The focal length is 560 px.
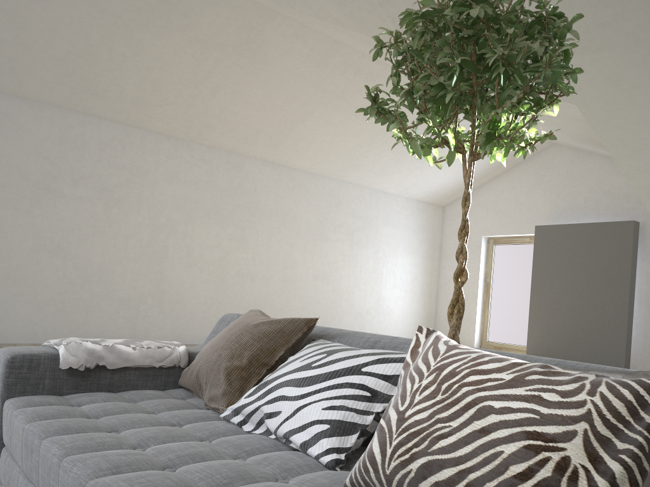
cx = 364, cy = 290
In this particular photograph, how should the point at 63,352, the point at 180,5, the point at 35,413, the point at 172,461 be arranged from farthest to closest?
the point at 180,5 > the point at 63,352 > the point at 35,413 > the point at 172,461

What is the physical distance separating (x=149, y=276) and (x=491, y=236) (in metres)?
6.04

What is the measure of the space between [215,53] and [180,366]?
16.7 ft

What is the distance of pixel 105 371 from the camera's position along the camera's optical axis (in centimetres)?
195

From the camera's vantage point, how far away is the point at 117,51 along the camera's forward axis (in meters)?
5.92

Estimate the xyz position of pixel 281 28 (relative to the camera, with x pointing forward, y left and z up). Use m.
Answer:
(6.02, 0.88, 2.80)

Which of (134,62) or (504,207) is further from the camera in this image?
(504,207)

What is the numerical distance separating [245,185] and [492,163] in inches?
170

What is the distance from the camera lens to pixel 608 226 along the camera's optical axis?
8.43m

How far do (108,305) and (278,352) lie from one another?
6006mm

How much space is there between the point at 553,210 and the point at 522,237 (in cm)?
82

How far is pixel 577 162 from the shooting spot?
920 cm

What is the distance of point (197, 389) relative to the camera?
6.27ft

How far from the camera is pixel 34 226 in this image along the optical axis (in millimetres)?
6461

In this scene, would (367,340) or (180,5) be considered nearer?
(367,340)

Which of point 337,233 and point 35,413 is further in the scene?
point 337,233

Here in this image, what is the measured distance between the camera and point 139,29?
18.7ft

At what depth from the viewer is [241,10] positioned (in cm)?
570

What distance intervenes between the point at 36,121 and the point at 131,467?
6.61 m

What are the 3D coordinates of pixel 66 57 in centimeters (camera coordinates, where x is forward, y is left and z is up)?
(589, 311, 244)

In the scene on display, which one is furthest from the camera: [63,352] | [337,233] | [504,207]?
[504,207]

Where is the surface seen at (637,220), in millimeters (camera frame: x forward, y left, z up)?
(8423, -4091, 1045)

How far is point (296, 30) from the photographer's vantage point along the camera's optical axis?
6.08 metres
